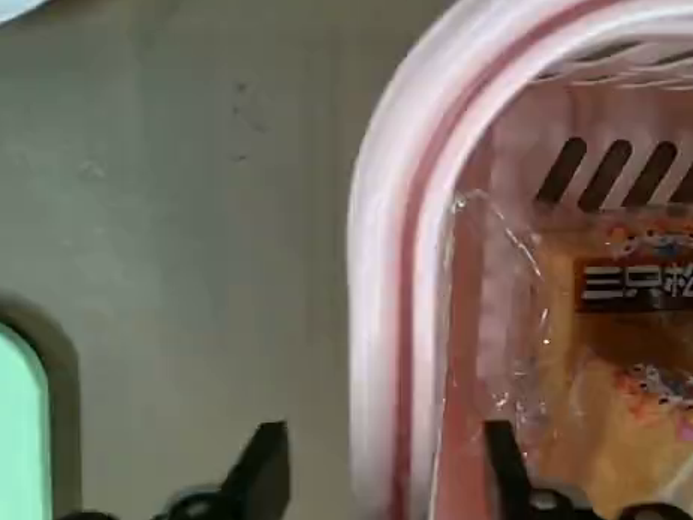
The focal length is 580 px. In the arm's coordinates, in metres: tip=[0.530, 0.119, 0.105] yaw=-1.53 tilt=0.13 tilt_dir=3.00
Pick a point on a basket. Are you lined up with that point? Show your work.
Basket: at (550, 105)
Spot straight below the gripper: (389, 442)
Offset right in the image ≈ 0.057 m
Offset up in the image ≈ 0.086 m
Image right, in the arm's axes = (cos(yaw), sin(yaw)) = (cos(-1.53), sin(-1.53)) = (0.041, -0.999)
Image up, in the arm's axes = (-sin(yaw), cos(yaw)) = (0.999, 0.041)
Move = offset right × image right + offset up × image up = 0.057 × (0.041, -0.999) + 0.086 × (0.999, 0.041) = (0.088, -0.053) m
New position = tip + move = (0.530, 0.119) + (0.088, -0.053) = (0.618, 0.066) m
Distance to move = √(0.088² + (-0.053)²) = 0.103 m
Lined up (within 0.02 m)? 0.103 ≥ 0.02, so no
